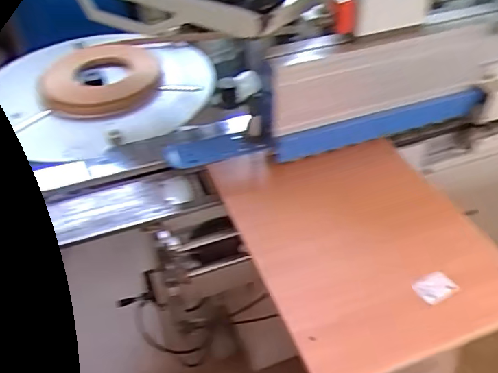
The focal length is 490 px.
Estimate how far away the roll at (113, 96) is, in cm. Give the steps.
Edge pixels: (38, 87), (161, 75)
Actual size ~ 34.2 cm
Size in the image = sqrt((161 - 38)**2 + (87 - 75)**2) = 124 px
Depth = focal length * actual size / size in the image = 490 * 34.2 / 124 = 135.1 cm
